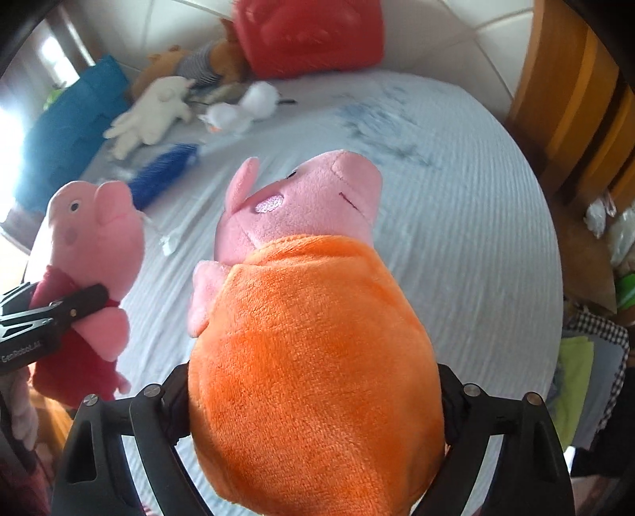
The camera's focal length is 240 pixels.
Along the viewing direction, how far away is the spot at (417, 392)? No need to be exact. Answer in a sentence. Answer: The depth is 3 inches.
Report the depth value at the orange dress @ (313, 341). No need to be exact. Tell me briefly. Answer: 3 inches or so.
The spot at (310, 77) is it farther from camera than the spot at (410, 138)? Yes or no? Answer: Yes.
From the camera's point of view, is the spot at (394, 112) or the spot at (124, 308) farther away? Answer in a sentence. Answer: The spot at (394, 112) is further away.
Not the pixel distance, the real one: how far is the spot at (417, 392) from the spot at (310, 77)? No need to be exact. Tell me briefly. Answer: Around 23 inches.
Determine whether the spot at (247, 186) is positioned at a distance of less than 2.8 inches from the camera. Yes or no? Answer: No.
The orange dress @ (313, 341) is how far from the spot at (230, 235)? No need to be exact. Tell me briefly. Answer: About 3 inches apart.
